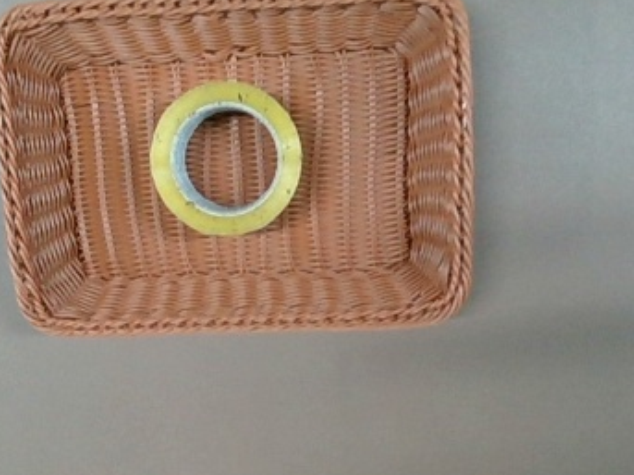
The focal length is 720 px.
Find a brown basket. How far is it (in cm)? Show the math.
Pixel: (366, 63)
Endpoints: (2, 174), (469, 149)
Apparent span = sqrt((469 - 2)**2 + (174 - 149)**2) = 468 px
Physical span ~ 34.4 cm
Distance = focal length * physical span / apparent span = 720 * 34.4 / 468 = 52.9 cm
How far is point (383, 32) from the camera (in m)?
0.54
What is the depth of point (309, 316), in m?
0.54
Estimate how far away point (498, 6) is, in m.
0.55
